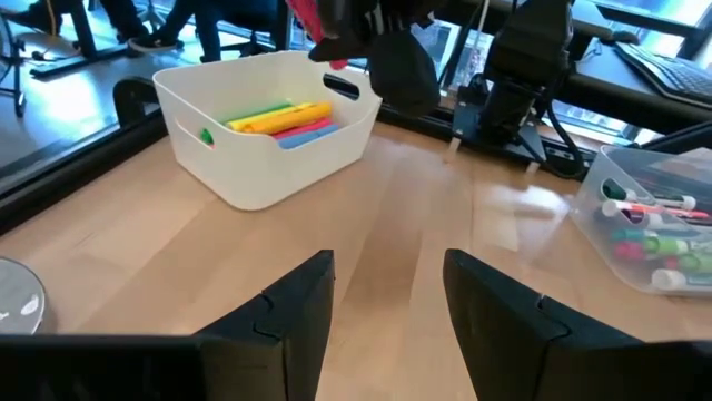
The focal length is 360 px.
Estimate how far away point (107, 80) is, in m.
2.05
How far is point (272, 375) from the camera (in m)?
0.05
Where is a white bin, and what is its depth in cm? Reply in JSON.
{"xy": [253, 172], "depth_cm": 28.8}
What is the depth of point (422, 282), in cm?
29.1
